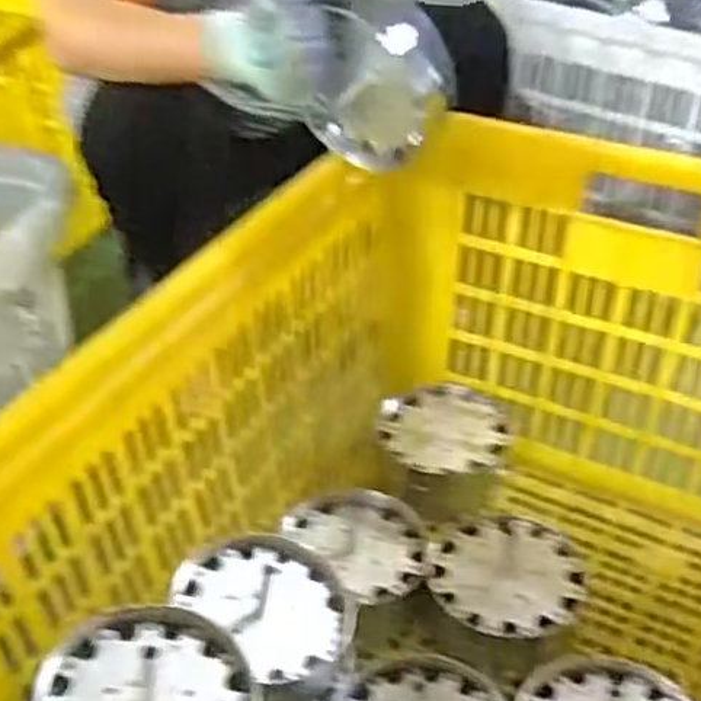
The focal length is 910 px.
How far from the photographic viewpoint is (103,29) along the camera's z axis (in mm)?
977

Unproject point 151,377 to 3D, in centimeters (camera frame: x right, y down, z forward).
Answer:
(-16.5, 2.4, 74.8)

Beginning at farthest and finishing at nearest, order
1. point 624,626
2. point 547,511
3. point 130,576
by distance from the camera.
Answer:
point 547,511, point 624,626, point 130,576

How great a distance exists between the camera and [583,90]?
1.38m

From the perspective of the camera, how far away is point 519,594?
2.969ft

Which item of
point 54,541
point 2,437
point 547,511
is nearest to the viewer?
point 2,437

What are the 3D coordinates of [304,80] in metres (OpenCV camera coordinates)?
(-0.044, -0.242, 0.872)

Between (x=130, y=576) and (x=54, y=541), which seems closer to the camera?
(x=54, y=541)

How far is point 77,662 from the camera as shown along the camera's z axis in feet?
2.15

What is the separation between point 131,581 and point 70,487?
5.63 inches

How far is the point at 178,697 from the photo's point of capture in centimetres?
65.0

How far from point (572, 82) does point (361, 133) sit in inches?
22.87

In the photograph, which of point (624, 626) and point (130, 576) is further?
point (624, 626)

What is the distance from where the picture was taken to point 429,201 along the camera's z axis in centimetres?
109.0

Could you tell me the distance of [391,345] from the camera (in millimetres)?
1146

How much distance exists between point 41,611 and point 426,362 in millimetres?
633

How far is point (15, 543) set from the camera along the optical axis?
25.39 inches

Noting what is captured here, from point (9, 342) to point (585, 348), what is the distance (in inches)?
25.18

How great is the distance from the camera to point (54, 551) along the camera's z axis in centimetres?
68.6

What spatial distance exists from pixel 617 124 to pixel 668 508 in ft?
1.88

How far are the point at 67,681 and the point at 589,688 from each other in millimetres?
474

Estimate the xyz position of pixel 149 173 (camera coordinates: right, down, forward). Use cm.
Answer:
(-24.9, -21.2, 114.5)

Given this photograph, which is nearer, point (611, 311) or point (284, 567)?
point (284, 567)
